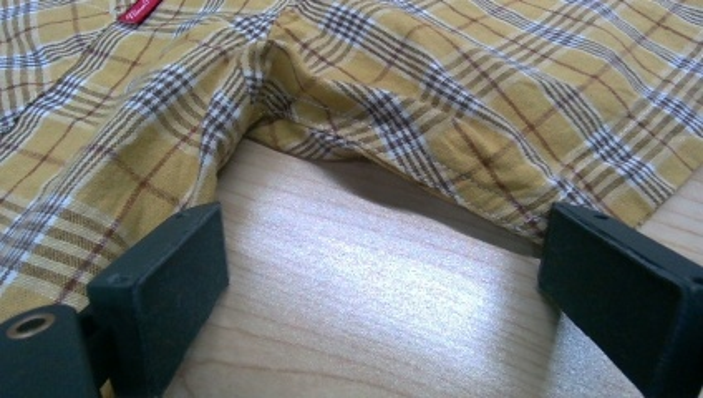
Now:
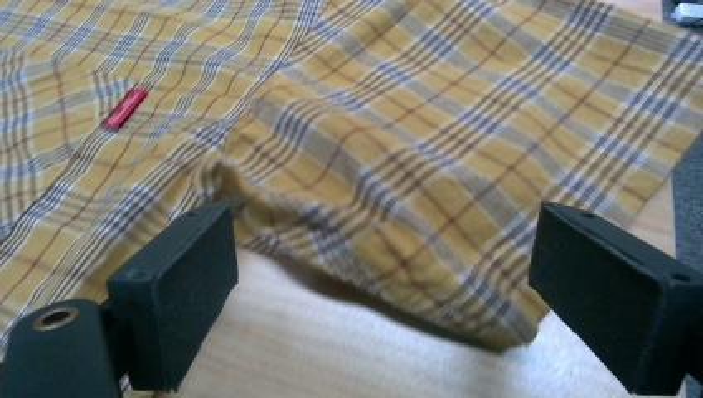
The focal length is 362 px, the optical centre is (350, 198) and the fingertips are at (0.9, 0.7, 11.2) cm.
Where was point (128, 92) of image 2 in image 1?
out of view
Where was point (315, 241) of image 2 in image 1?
[383, 135]
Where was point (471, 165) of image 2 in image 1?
[549, 72]
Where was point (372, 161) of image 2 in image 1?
[443, 57]
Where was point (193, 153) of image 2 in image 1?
[233, 41]
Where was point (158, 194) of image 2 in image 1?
[193, 79]
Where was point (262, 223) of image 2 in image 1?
[316, 119]
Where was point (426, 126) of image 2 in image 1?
[494, 35]
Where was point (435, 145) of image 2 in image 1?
[506, 52]
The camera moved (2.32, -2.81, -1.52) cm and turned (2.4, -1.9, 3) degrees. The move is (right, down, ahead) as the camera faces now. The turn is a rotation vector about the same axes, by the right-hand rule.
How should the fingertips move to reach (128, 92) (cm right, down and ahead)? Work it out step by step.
In image 1: out of view, so can't triangulate
Depth ~ 17.8 cm
Right of the camera ~ -11.1 cm
Down from the camera ~ -5.3 cm
Offset = (right, down, depth) - fingertips = (-11.1, -5.3, 17.8) - (0.9, 0.7, 11.2) = (-12.0, -6.0, 6.6) cm
Would closing now pinch that exact spot? no
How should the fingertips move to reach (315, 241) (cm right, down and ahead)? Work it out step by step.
In image 1: (383, 135)
Lens distortion: small
Without the rotation = (383, 135) rotated by (-2.4, 1.9, -3) degrees = (392, 148)
Parallax in y = 148 - 241 = -93 px
Pixels from centre = 148 - 198 = -50 px
Depth = (focal length * move down - pixels from centre * move ahead) / parallax = (362 * (-2.81) - (-50) * (-1.52)) / (-93) = (-1017.22 - 76) / (-93) = -1093.22 / (-93) = 11.8 cm
Right of the camera = (x - centre x) * depth / focal length = (315 - 350) * 11.8 / 362 = -1.1 cm
Down from the camera = (y - centre y) * depth / focal length = (241 - 198) * 11.8 / 362 = 1.4 cm
Offset = (right, down, depth) - fingertips = (-1.1, 1.4, 11.8) - (0.9, 0.7, 11.2) = (-2.0, 0.7, 0.6) cm
Would closing now pinch that exact spot? maybe
